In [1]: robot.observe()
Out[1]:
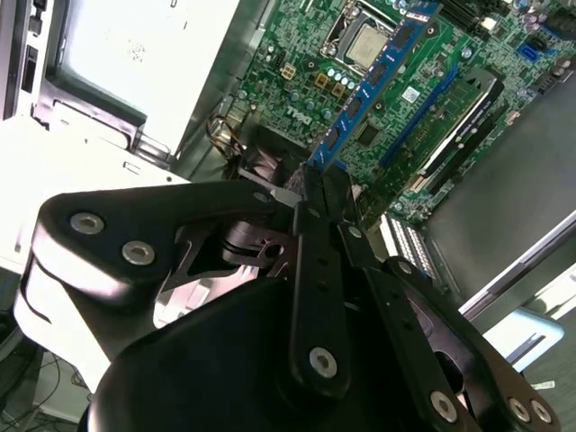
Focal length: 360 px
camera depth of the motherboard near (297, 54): 0.320 meters
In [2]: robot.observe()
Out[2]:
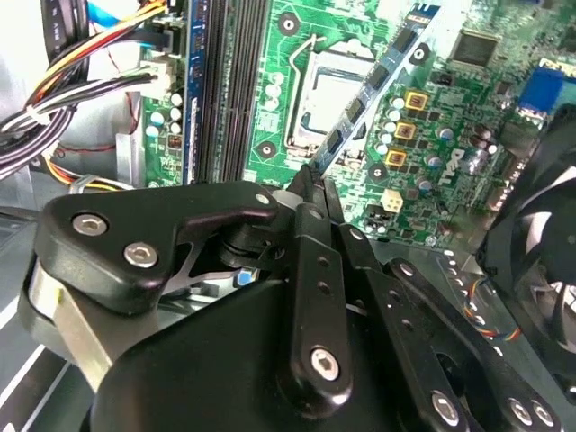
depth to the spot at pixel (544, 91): 0.194 meters
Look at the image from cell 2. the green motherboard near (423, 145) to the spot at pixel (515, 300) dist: 0.104 meters
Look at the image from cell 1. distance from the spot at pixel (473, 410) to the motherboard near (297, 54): 0.305 meters
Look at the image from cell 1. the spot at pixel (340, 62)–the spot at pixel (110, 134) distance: 0.208 meters
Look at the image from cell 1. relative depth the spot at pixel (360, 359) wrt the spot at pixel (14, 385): -1.915 meters
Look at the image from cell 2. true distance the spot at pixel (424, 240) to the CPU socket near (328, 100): 0.128 meters
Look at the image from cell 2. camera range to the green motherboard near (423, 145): 0.226 meters
